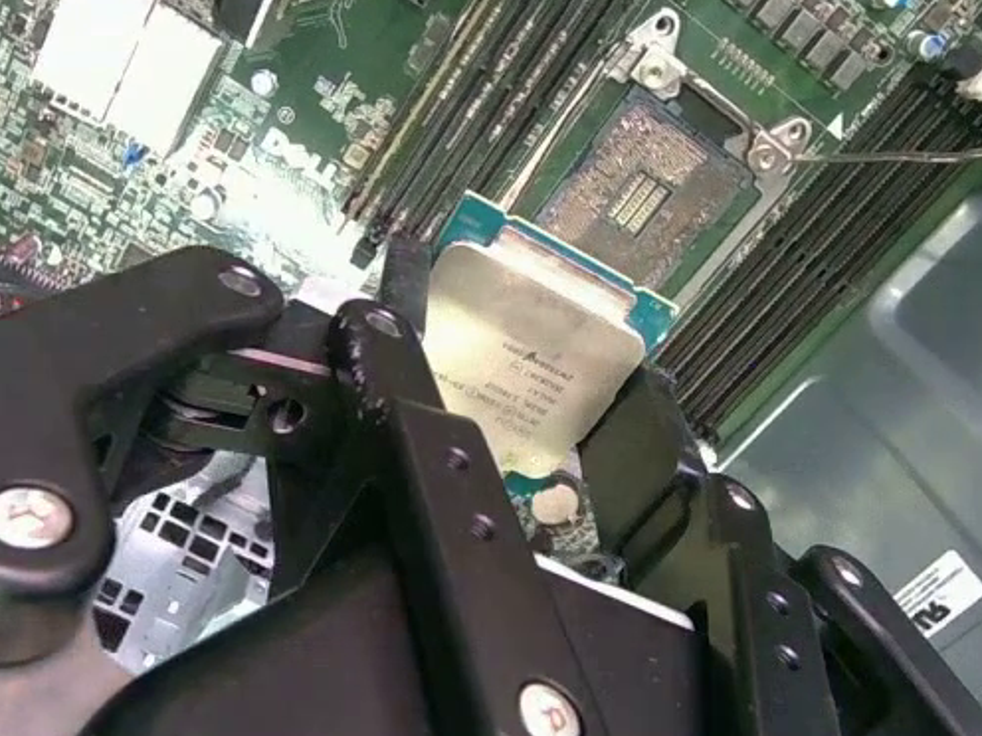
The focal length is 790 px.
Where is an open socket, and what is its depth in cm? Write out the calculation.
Pixel: (642, 184)
Edges: (573, 92), (741, 234)
Size in pixels = sqrt((741 - 573)**2 + (234 - 92)**2) = 220 px
Real size ~ 7.6 cm
Depth = focal length * real size / size in pixels = 790 * 7.6 / 220 = 27.3 cm
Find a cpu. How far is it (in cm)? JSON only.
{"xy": [531, 355], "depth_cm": 14.3}
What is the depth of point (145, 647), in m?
0.27
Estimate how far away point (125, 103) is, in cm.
24.1
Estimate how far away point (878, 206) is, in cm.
26.0
